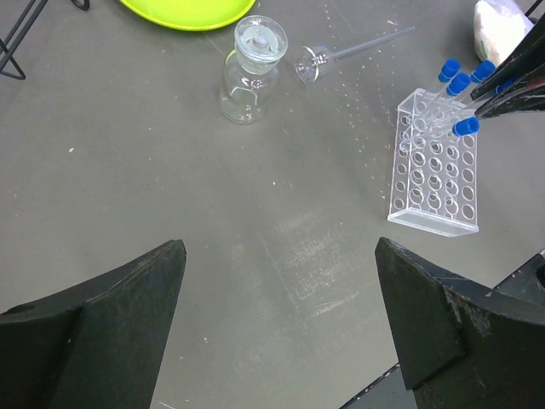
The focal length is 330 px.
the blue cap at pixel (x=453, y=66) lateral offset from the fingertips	right 14 cm
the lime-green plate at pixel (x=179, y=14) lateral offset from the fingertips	left 10 cm
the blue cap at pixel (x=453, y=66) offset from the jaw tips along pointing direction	19 cm
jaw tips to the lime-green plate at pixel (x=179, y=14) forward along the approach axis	26 cm
